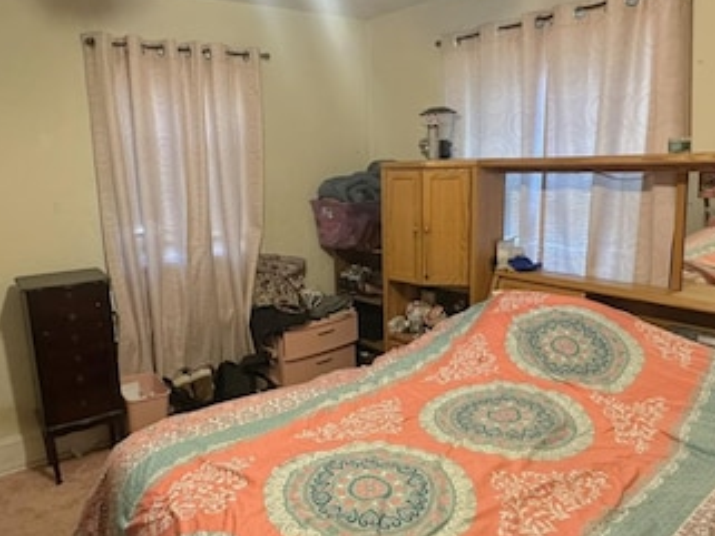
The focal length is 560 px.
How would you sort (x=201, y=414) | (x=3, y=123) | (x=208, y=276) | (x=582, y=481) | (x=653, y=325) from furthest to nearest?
(x=208, y=276), (x=3, y=123), (x=653, y=325), (x=201, y=414), (x=582, y=481)

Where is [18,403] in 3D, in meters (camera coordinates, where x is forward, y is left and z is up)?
(2.81, 1.75, -0.70)

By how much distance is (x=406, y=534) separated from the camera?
4.09 feet

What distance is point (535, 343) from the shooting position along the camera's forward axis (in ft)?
6.99

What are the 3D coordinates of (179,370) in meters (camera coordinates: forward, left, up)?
(3.21, 1.04, -0.60)

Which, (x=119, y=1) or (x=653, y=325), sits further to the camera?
(x=119, y=1)

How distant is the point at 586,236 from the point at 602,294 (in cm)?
38

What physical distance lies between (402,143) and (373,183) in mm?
351

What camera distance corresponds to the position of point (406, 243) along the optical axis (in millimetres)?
2992

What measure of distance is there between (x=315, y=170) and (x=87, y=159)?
1.36 m

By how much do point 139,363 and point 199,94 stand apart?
1514 mm

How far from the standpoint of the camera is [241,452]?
1.55 metres

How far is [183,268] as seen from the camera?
3166mm

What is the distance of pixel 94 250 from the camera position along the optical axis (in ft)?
9.67

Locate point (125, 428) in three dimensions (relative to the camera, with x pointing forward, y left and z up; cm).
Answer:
(284, 120, -83)

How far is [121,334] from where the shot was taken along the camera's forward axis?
3006 mm

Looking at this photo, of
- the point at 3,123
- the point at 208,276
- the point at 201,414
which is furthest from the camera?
the point at 208,276

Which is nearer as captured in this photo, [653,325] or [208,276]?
[653,325]

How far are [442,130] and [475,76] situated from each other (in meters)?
0.32

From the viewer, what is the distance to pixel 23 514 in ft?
7.98

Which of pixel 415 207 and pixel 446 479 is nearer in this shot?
pixel 446 479

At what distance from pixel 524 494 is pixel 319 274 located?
2552mm

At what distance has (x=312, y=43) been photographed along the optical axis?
11.7 feet
